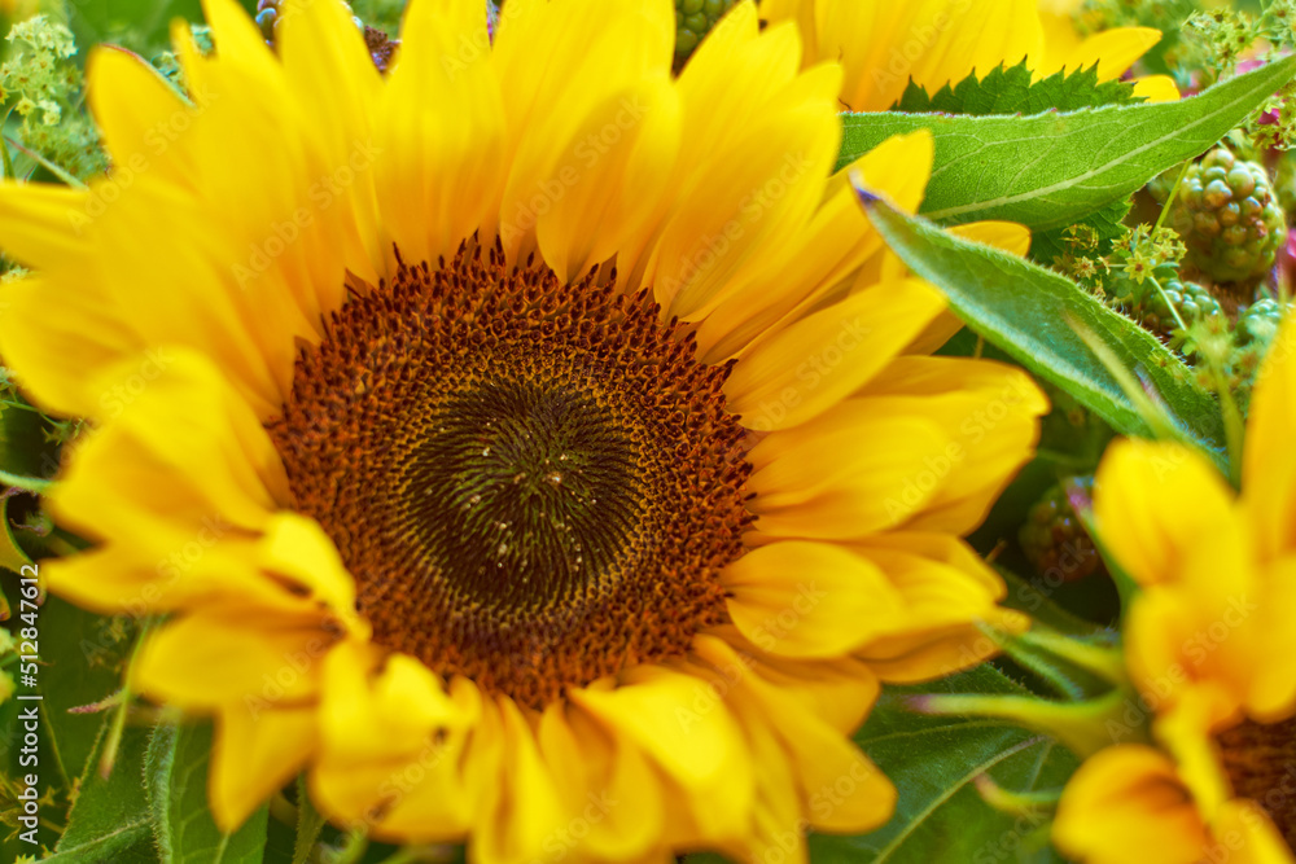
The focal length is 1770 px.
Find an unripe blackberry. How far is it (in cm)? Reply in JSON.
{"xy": [1229, 218], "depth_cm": 30.4}
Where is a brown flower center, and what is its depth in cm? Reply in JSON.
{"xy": [520, 472], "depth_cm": 26.2}
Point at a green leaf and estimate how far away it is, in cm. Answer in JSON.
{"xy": [1049, 328], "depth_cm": 23.3}
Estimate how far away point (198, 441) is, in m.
0.206
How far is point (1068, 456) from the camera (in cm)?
27.4
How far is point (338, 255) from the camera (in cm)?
24.9
